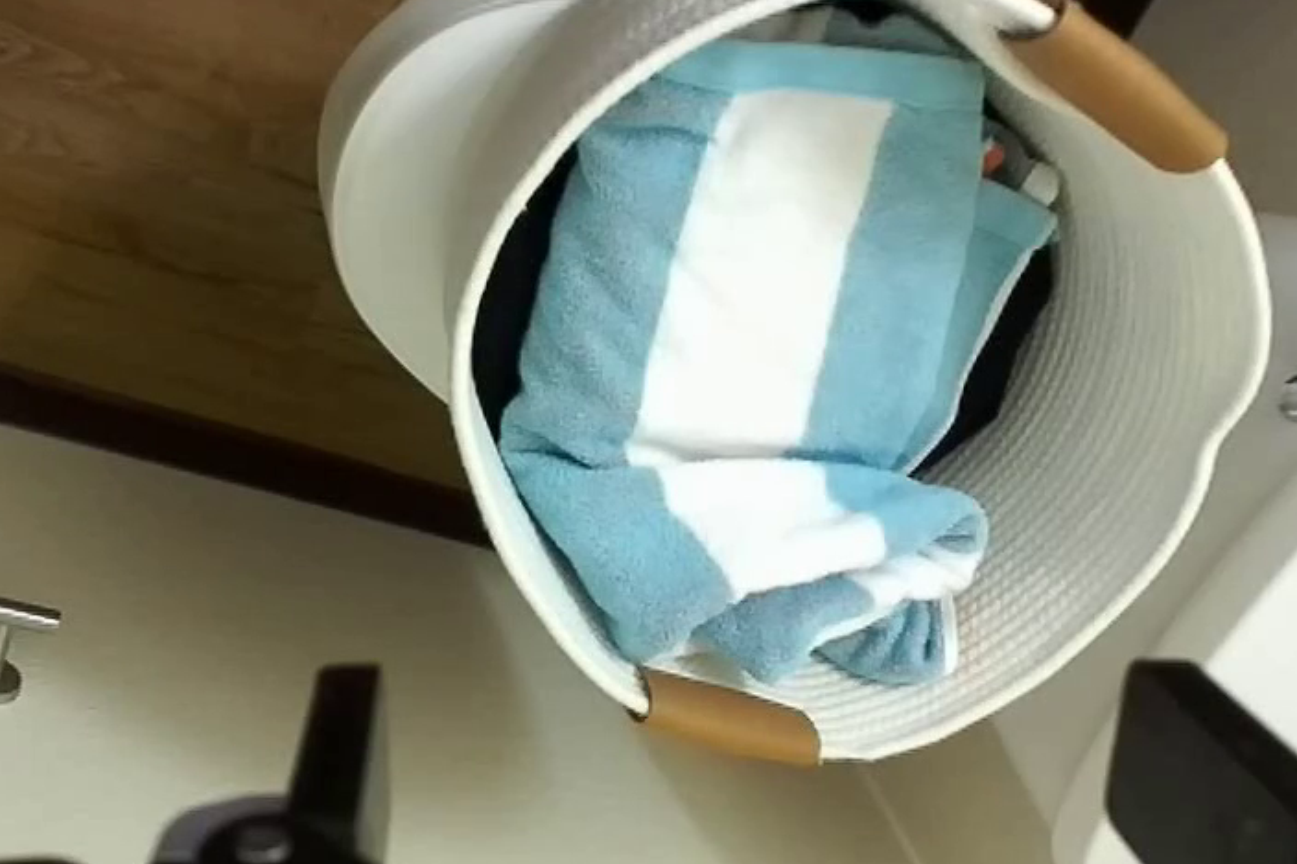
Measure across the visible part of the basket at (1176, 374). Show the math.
True size ~ 35.5 cm
Edges: (469, 482), (1168, 81)
Apparent size = sqrt((1168 - 469)**2 + (482 - 81)**2) = 806 px
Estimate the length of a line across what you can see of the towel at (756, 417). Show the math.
True size ~ 31.1 cm
Edges: (709, 648), (834, 47)
Apparent size = sqrt((834 - 709)**2 + (648 - 47)**2) = 614 px
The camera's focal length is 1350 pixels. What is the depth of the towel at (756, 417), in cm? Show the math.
Depth = focal length * true size / apparent size = 1350 * 31.1 / 614 = 68.4 cm
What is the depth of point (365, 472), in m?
1.56
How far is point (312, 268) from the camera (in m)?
1.43
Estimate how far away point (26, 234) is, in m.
1.35
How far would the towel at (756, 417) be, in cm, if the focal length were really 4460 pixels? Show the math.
Depth = focal length * true size / apparent size = 4460 * 31.1 / 614 = 225.9 cm
